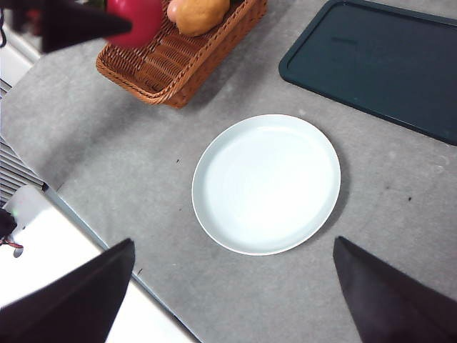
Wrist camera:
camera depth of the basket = 0.549 m
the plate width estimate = 0.185 m
